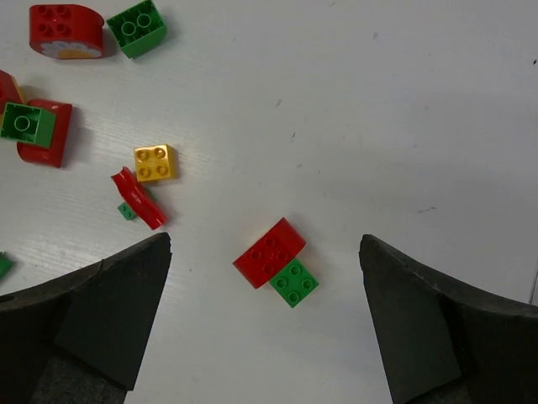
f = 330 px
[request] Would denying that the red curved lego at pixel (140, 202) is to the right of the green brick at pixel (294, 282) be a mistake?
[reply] No
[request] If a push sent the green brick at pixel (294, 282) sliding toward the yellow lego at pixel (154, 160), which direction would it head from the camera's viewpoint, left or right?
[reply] Left
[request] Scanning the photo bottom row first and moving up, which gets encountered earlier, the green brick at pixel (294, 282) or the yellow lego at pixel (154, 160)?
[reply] The green brick
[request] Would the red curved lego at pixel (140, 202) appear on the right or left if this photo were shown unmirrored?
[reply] Left
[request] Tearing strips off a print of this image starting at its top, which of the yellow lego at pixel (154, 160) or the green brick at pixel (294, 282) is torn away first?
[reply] The yellow lego
